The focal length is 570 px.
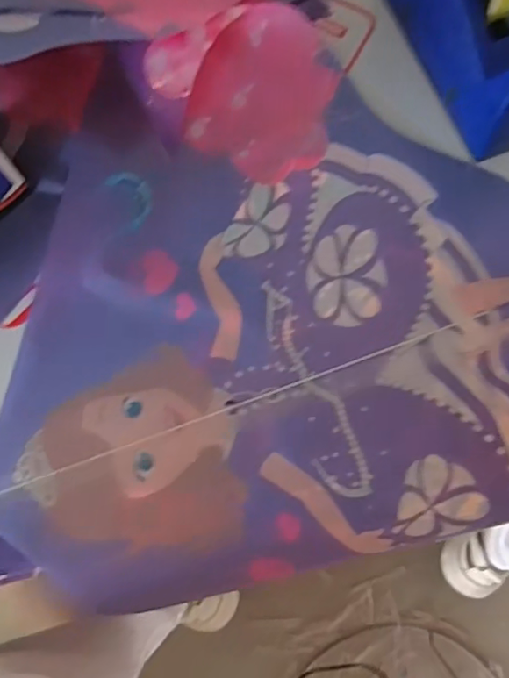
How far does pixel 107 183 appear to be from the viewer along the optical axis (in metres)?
0.488

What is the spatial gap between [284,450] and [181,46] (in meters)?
0.339

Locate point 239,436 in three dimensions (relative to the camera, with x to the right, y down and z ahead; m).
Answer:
(-0.011, 0.075, 0.435)

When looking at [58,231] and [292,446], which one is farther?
[58,231]

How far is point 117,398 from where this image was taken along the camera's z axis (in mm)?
447

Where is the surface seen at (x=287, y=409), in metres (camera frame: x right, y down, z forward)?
(0.026, 0.055, 0.438)

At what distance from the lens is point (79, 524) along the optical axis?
0.429 metres

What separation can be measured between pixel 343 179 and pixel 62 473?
329 mm

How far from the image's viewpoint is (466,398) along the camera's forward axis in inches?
16.90

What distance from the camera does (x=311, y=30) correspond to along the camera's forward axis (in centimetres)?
50.3

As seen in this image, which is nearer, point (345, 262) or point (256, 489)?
point (256, 489)

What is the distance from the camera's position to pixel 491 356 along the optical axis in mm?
434

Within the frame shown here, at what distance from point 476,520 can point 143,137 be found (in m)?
0.414

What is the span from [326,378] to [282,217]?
144mm

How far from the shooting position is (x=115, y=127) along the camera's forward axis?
0.497 m

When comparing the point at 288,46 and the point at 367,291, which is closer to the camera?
the point at 367,291

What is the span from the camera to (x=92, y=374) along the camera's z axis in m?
0.456

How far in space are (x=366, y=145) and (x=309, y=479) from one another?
11.39 inches

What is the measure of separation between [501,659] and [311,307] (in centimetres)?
68.0

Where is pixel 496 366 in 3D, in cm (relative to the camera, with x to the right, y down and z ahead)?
(19.1, 2.2, 43.5)

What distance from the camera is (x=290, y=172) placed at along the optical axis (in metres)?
0.491
